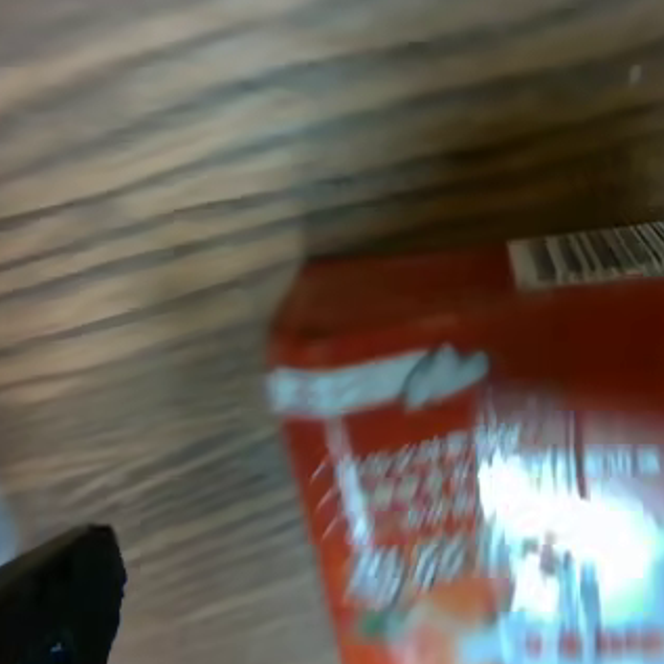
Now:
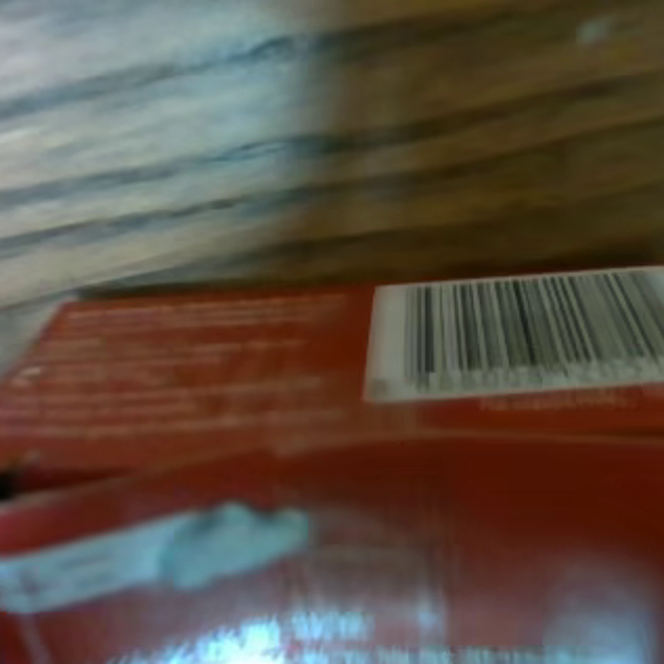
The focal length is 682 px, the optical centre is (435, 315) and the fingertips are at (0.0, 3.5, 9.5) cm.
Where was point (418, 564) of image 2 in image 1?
[554, 391]
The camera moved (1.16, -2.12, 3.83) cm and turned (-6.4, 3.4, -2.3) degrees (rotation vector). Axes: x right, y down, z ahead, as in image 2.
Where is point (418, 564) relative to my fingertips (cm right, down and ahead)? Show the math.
Same point in image 1: (554, 391)
Lens distortion: small
Without the rotation = (554, 391) rotated by (6.4, -3.4, 2.3) degrees = (510, 318)
Parallax in y = 318 - 564 = -246 px
Pixels from centre = 318 - 315 = 3 px
Depth = (focal length * move down - pixels from centre * move ahead) / parallax = (682 * (-2.12) - 3 * 3.83) / (-246) = (-1445.84 - 11.49) / (-246) = -1457.33 / (-246) = 5.9 cm
Right of the camera = (x - centre x) * depth / focal length = (418 - 435) * 5.9 / 682 = -0.1 cm
Down from the camera = (y - centre y) * depth / focal length = (564 - 315) * 5.9 / 682 = 2.2 cm
Offset = (right, down, depth) - fingertips = (-0.1, 2.2, 5.9) - (0.0, 3.5, 9.5) = (-0.1, -1.3, -3.6) cm
Would the fingertips close on that exact spot? no
